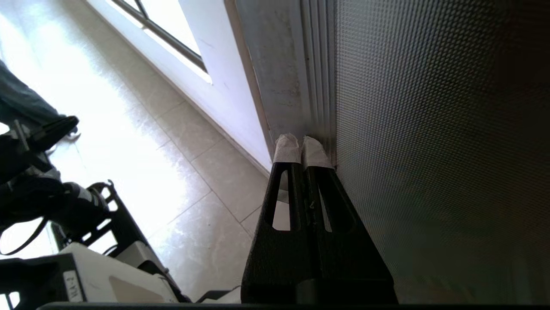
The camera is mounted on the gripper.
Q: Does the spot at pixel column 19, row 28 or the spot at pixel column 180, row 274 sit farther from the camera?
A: the spot at pixel column 19, row 28
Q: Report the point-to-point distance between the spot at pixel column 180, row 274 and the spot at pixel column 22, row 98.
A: approximately 1.73m
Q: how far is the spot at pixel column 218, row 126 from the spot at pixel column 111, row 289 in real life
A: approximately 1.61m
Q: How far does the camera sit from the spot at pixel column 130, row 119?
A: approximately 2.26m
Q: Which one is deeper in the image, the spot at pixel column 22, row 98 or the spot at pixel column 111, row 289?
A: the spot at pixel column 22, row 98
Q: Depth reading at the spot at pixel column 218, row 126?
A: approximately 1.89m
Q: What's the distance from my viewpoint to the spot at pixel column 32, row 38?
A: approximately 3.67m
